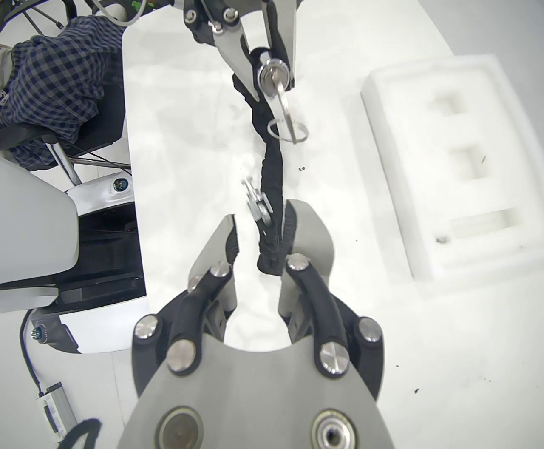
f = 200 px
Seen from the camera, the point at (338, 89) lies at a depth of 334 mm.
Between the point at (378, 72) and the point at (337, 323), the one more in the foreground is the point at (337, 323).
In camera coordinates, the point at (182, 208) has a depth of 341 mm.
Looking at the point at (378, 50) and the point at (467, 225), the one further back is the point at (378, 50).
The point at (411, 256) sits 269 mm from the camera.
